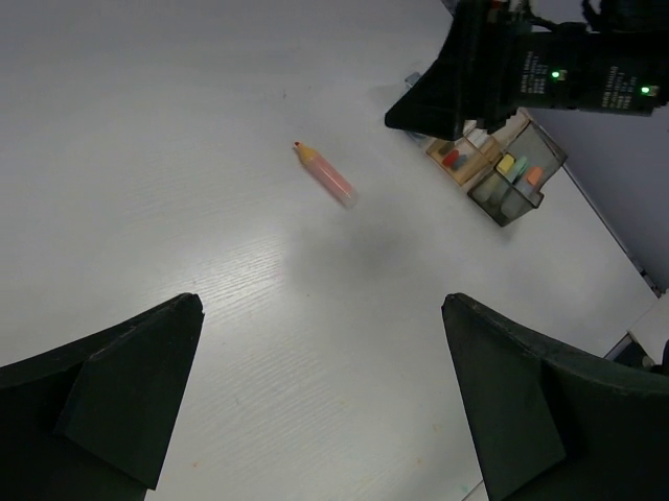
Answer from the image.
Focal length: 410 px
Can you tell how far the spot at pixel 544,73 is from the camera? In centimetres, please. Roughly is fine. ~30 centimetres.
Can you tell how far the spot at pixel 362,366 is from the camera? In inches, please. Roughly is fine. ~16 inches.
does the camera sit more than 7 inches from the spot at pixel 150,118 Yes.
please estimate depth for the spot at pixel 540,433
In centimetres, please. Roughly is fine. ~8 centimetres.
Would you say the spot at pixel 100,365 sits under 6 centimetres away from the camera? No.
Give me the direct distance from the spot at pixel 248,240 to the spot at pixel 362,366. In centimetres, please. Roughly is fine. ~18 centimetres.
